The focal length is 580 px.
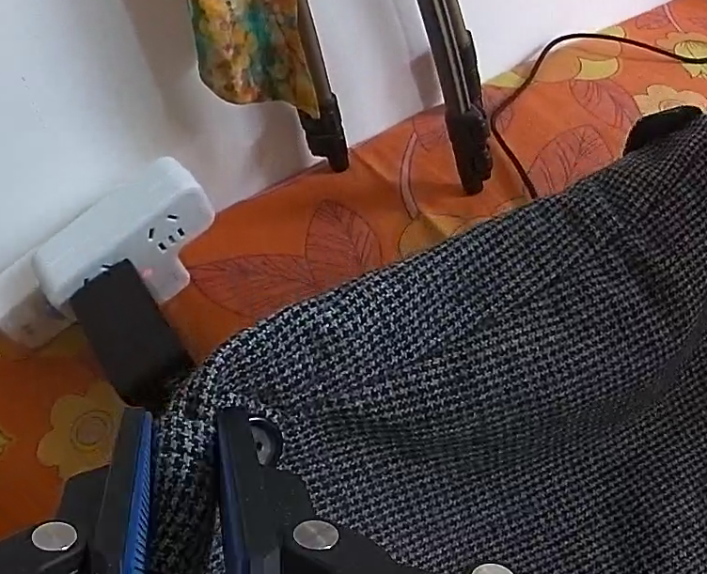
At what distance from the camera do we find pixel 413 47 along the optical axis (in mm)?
353

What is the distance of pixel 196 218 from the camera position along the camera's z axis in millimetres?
282

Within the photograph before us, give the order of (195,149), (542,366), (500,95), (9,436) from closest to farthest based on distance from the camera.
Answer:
(542,366) < (9,436) < (195,149) < (500,95)

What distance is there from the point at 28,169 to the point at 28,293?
7.1cm

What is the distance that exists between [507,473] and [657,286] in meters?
0.07

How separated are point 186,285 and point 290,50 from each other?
14.3cm

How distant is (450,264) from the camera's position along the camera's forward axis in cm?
14.4

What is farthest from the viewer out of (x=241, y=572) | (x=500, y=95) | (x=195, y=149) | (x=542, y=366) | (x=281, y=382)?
(x=500, y=95)

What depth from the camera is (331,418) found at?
0.13 meters

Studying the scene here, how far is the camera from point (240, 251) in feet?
1.08

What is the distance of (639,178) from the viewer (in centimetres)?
16.4

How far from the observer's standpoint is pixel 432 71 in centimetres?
37.1

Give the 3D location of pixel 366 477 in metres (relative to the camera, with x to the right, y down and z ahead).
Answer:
(0.005, 0.043, 0.128)

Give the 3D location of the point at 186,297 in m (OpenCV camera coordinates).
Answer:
(-0.093, 0.006, 0.311)

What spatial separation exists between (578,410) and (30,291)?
0.27m

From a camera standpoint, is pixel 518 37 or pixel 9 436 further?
pixel 518 37

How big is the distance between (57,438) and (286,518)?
233 mm

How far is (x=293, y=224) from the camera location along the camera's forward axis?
0.33 meters

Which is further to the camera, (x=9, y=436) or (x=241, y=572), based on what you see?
(x=9, y=436)

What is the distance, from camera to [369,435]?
0.13m

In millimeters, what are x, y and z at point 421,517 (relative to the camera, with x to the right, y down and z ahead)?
(19, 54, 129)

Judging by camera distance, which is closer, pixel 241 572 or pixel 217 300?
pixel 241 572

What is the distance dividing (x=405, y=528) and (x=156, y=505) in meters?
0.06
